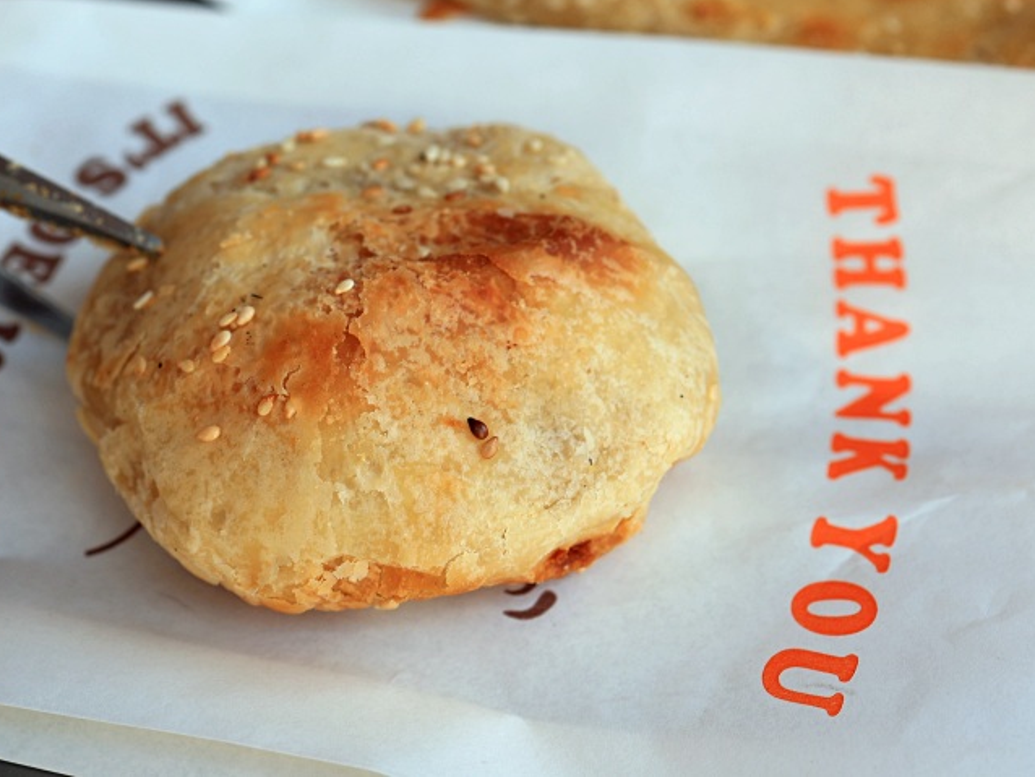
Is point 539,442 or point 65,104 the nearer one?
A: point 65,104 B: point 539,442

B

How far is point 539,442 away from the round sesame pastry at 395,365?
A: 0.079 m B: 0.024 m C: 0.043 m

B

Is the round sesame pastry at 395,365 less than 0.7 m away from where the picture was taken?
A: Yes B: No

A

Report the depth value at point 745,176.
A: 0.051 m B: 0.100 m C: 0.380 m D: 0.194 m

C

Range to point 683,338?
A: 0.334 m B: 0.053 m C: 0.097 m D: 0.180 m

A

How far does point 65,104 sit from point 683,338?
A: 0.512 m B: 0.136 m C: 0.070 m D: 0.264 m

B

